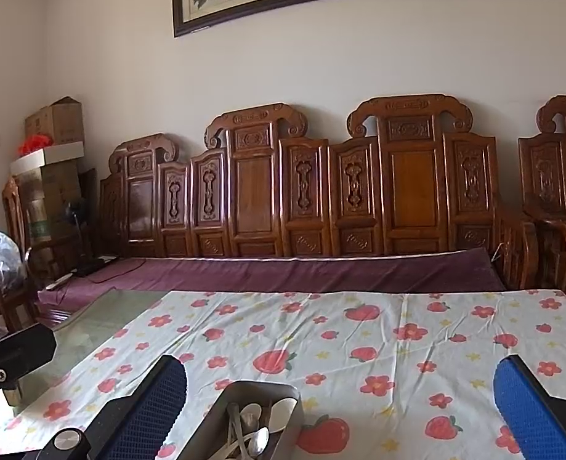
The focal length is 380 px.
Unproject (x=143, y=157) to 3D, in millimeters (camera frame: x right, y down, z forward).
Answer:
(-771, -400, 1966)

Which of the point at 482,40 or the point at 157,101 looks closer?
the point at 482,40

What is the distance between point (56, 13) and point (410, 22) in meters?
2.429

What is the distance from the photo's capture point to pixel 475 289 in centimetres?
104.4

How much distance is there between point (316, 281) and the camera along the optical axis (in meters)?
1.319

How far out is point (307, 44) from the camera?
155.7 cm

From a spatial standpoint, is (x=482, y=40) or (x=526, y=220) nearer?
(x=526, y=220)

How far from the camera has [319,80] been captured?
5.184 ft

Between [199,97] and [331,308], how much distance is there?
4.516ft

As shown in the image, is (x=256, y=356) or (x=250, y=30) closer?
(x=256, y=356)

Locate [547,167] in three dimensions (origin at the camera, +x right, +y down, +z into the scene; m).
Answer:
(1.040, -0.271, 1.237)

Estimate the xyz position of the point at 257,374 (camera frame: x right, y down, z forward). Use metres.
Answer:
(-0.051, 0.261, 0.657)

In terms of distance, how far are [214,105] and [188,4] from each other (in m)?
0.599

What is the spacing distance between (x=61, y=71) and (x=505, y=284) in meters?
2.831

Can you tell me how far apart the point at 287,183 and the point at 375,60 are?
662mm

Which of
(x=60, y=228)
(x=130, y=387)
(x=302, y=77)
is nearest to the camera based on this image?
(x=130, y=387)

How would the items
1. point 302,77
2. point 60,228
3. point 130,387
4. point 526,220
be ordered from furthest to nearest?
point 60,228 > point 302,77 > point 526,220 > point 130,387

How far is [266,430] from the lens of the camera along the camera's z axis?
1.484 feet

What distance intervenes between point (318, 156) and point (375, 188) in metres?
0.283

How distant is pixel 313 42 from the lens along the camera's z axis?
60.76 inches

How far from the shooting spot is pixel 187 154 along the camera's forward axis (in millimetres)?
1908

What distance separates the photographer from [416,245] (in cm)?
145.3

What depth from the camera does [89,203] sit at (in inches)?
84.66
